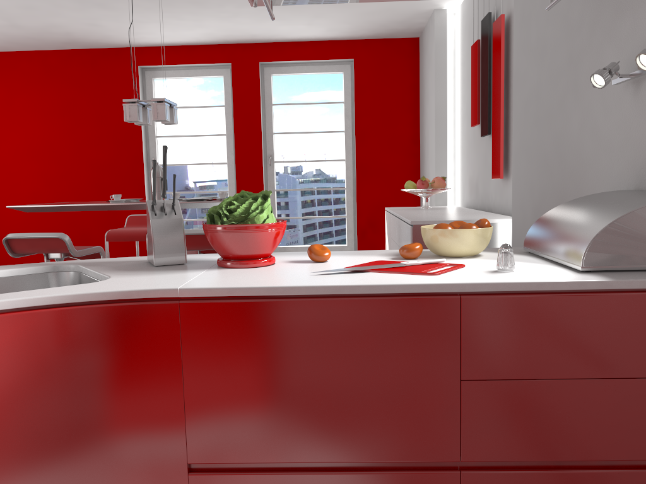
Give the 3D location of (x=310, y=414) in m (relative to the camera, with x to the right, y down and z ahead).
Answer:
(-0.03, 0.38, 1.22)

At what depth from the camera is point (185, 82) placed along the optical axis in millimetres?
6100

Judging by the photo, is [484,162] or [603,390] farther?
[484,162]

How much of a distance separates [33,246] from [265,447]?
8.54 ft

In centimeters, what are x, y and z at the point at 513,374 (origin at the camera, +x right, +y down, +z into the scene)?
(41, 28, 119)

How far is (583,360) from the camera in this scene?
119 cm

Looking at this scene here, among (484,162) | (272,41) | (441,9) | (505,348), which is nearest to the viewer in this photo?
(505,348)

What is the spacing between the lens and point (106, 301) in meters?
1.20

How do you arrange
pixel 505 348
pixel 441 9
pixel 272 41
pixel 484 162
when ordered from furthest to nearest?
1. pixel 272 41
2. pixel 441 9
3. pixel 484 162
4. pixel 505 348

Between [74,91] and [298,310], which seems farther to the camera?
[74,91]

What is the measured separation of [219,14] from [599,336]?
4.57 meters

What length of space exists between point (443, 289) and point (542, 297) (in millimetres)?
206

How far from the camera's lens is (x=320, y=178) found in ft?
20.2

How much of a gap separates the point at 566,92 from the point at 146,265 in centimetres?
162

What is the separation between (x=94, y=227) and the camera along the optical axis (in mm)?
6174

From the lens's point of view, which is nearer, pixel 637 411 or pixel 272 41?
pixel 637 411

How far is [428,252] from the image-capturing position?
170 centimetres

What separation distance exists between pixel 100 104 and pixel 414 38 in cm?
342

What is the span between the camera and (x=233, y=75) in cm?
595

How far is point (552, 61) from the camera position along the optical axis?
7.28ft

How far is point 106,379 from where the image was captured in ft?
3.94

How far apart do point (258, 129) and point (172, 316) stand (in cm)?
500

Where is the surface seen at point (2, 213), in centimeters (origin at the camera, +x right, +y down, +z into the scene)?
(-355, -32, 619)
